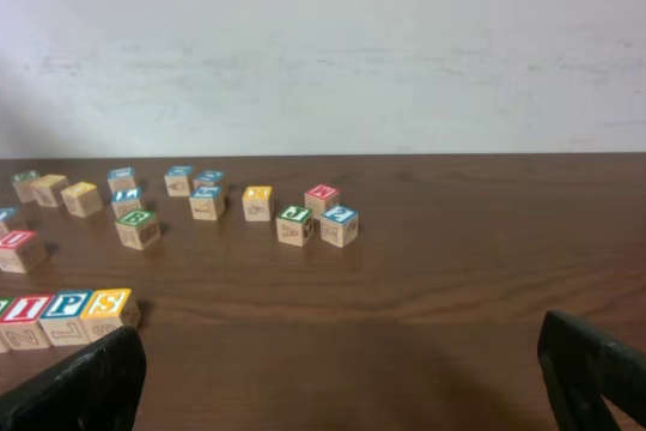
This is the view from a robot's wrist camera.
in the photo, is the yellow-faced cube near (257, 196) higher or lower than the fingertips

In the photo, the yellow-faced cube near (257, 196) appears higher than the fingertips.

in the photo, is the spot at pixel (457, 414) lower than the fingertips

Yes.

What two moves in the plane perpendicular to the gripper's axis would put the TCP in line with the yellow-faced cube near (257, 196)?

The gripper should go 87 millimeters to the left and 96 millimeters down.

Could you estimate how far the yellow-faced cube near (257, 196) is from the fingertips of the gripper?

Around 363 millimeters, I'd say.

